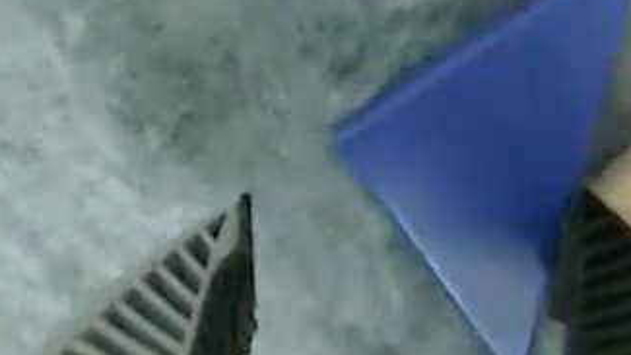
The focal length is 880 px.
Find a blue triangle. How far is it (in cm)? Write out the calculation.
Pixel: (472, 144)
Opposite edges: (374, 97), (585, 158)
Span in pixels = √((585 − 374)² + (158 − 97)²) = 220 px
True span ≈ 3.1 cm
Depth = focal length × true span ÷ span in pixels = 880 × 3.1 ÷ 220 = 12.4 cm
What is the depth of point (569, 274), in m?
0.108
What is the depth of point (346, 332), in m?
0.145
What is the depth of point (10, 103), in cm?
13.6
